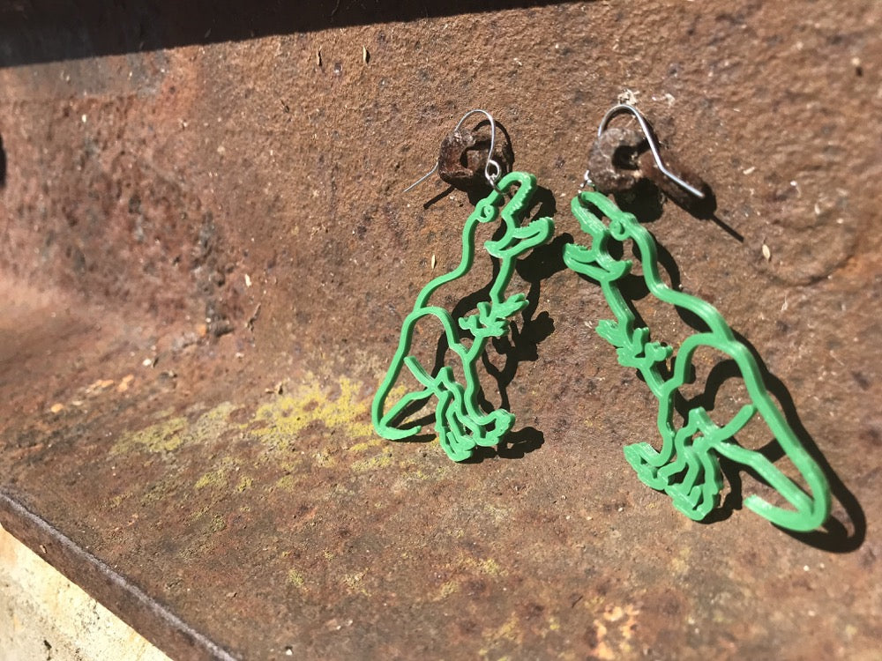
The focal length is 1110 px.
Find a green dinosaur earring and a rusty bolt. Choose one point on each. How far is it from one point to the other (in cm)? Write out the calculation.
Green dinosaur earring: at (645, 355), depth ~ 15.5 cm
Rusty bolt: at (639, 167), depth ~ 15.4 cm
Difference in the image plane ~ 2.6 cm
Depth difference = 15.5 - 15.4 = 0.1 cm
Straight-line distance = sqrt(difference in the image plane**2 + depth difference**2) = sqrt(2.6**2 + 0.1**2) = 2.6 cm
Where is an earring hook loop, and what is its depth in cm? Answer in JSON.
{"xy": [651, 144], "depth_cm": 15.1}
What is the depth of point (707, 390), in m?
0.159
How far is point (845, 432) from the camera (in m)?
0.148
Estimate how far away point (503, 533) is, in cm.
16.2
